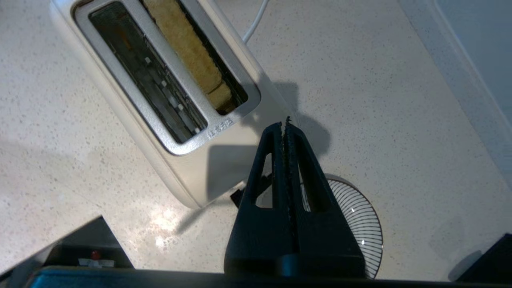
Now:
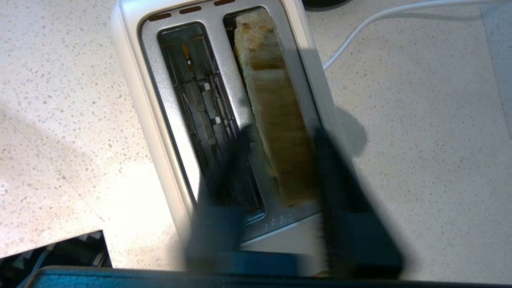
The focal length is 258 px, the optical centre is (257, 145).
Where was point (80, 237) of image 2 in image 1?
[84, 226]
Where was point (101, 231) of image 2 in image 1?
[100, 216]
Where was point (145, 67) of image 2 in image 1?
[85, 40]
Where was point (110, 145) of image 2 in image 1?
[88, 142]
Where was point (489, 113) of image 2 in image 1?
[401, 32]
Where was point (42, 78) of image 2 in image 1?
[12, 103]
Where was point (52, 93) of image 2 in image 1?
[25, 112]
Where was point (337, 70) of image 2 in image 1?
[262, 32]
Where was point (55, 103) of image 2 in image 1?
[30, 119]
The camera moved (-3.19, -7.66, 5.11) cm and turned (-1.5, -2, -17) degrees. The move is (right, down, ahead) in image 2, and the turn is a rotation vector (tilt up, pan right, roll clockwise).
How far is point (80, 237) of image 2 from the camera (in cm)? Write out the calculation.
Match in image 1: (84, 226)
Lens distortion: small
Without the rotation = (84, 226) rotated by (1.5, 2, 17) degrees = (83, 166)
Disparity in y = 166 - 237 = -71 px
Pixels from centre = 166 - 145 = 21 px
Depth = (focal length · move down - pixels from centre · move ahead) / disparity = (258 · (-7.66) - 21 · 5.11) / (-71) = (-1976.28 - 107.31) / (-71) = -2083.59 / (-71) = 29.3 cm
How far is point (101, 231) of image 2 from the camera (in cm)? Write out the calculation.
Match in image 1: (100, 216)
Lens distortion: small
Without the rotation = (100, 216) rotated by (1.5, 2, 17) degrees = (100, 161)
Disparity in y = 161 - 231 = -70 px
Pixels from centre = 161 - 145 = 16 px
Depth = (focal length · move down - pixels from centre · move ahead) / disparity = (258 · (-7.66) - 16 · 5.11) / (-70) = (-1976.28 - 81.76) / (-70) = -2058.04 / (-70) = 29.4 cm
